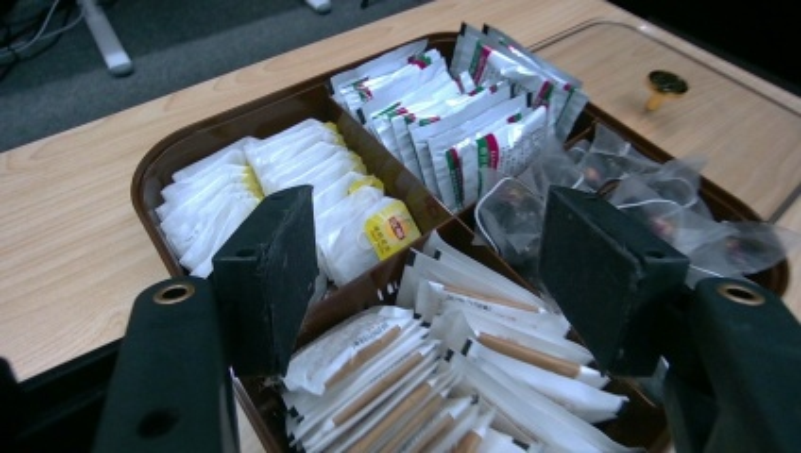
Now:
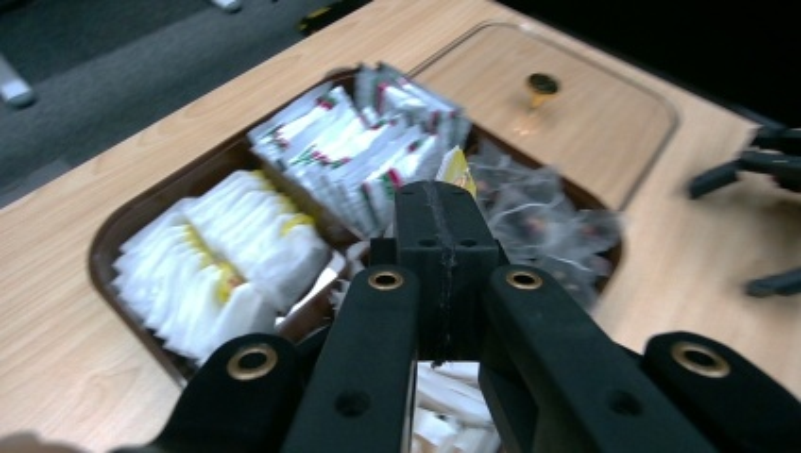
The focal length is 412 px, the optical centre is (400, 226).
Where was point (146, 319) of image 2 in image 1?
[183, 256]
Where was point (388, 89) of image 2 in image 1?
[494, 53]
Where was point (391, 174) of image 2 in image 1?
[488, 139]
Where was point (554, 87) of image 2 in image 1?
[681, 88]
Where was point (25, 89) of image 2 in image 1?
[126, 61]
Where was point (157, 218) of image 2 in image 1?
[216, 152]
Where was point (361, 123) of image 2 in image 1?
[457, 88]
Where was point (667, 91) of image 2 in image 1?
out of view
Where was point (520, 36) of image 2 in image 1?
[637, 38]
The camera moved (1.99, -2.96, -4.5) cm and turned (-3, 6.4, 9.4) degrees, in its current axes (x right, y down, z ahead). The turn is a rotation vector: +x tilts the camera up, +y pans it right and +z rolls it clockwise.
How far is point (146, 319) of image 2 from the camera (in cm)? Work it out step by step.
Same point in image 1: (183, 256)
Lens distortion: small
Without the rotation = (183, 256) rotated by (3, -6.4, -9.4) degrees = (128, 277)
Parallax in y = 277 - 319 = -42 px
Pixels from centre = 277 - 226 = 51 px
Depth = (focal length × move down - pixels from centre × move ahead) / parallax = (412 × (-2.96) - 51 × (-4.5)) / (-42) = (-1219.52 - (-229.5)) / (-42) = -990.02 / (-42) = 23.6 cm
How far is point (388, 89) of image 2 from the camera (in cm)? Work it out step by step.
Same point in image 1: (494, 53)
Lens distortion: small
Without the rotation = (494, 53) rotated by (3, -6.4, -9.4) degrees = (417, 20)
Parallax in y = 20 - 89 = -69 px
Pixels from centre = 20 - 226 = -206 px
Depth = (focal length × move down - pixels from centre × move ahead) / parallax = (412 × (-2.96) - (-206) × (-4.5)) / (-69) = (-1219.52 - 927) / (-69) = -2146.52 / (-69) = 31.1 cm
